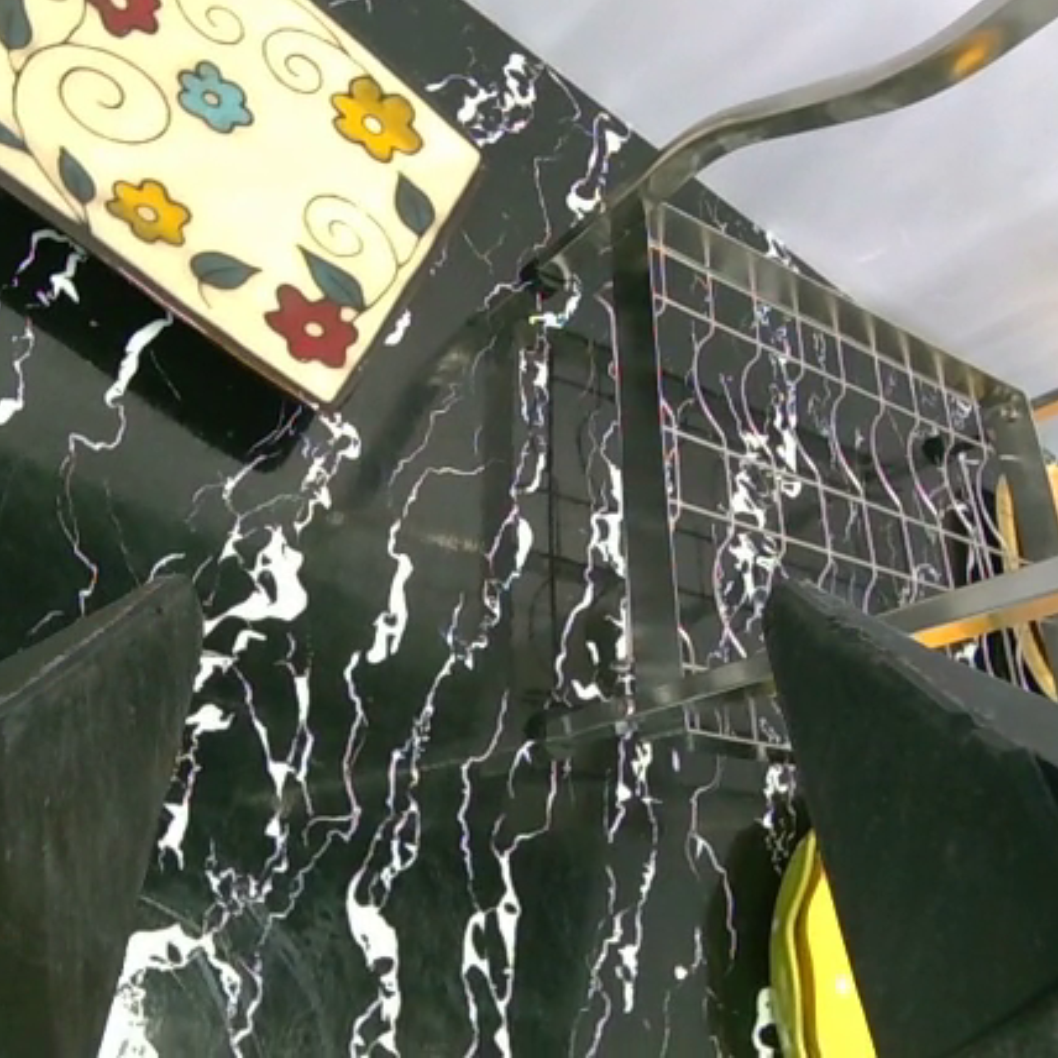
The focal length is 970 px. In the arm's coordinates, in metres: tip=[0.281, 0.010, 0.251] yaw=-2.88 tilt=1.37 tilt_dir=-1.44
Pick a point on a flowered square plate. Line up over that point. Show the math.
Flowered square plate: at (144, 82)
Where the gripper would land: (106, 793)
Error right in the image ≈ -0.046 m, ignoring height (the point only appears right of the landing spot because of the viewpoint)
Error up in the image ≈ 0.292 m
Image right, in the arm's axes = (cos(yaw), sin(yaw)) = (cos(-2.88), sin(-2.88)) = (-0.966, -0.259)
Image up, in the arm's axes = (-sin(yaw), cos(yaw)) = (0.259, -0.966)
Move = error right × image right + error up × image up = -0.046 × (-0.966, -0.259) + 0.292 × (0.259, -0.966) = (0.120, -0.270) m
Target = tip + move = (0.281, 0.010) + (0.120, -0.270) = (0.401, -0.260) m
Length of the move = √(0.120² + (-0.270)²) = 0.295 m
Already lined up (within 0.02 m)? 0.295 ≥ 0.02, so no
